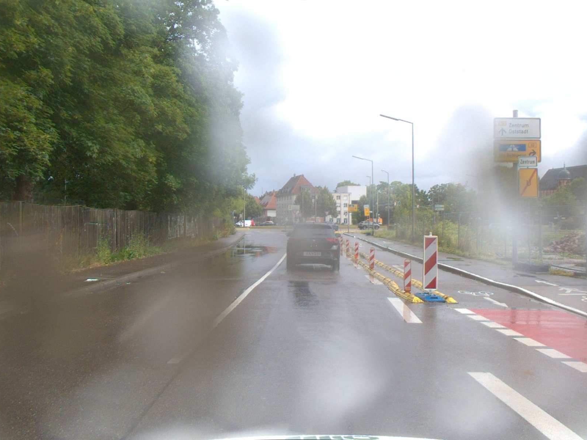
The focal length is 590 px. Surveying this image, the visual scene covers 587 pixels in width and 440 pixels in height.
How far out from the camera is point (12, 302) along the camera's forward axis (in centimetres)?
1160

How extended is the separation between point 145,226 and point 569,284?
1962 cm

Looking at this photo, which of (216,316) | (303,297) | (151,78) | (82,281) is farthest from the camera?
(151,78)

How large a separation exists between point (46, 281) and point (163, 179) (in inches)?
603

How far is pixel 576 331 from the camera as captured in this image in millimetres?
8943

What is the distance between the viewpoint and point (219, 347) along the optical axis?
733 centimetres

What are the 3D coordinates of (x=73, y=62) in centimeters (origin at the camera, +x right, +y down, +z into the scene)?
(-490, -334, 1326)

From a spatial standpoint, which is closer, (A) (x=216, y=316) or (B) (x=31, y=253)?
(A) (x=216, y=316)

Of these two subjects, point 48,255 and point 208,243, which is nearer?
point 48,255

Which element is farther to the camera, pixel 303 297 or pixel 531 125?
pixel 531 125

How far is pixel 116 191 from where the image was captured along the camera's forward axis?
956 inches

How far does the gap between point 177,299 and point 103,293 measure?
3289 mm

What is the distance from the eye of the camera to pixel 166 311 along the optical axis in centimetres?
1079

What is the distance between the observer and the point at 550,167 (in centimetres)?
1868

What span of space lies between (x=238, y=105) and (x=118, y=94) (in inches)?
948

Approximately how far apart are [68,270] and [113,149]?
12.9ft

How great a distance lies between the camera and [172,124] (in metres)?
23.0

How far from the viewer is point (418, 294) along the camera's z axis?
12168mm

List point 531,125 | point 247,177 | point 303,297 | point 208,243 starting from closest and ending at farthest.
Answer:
point 303,297
point 531,125
point 247,177
point 208,243

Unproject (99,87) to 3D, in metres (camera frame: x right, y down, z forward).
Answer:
(-5.05, -3.29, 15.45)

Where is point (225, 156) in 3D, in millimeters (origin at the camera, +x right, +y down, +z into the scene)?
(-3173, -2855, 27780)

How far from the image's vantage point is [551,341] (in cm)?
805

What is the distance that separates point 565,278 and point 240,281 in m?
8.95
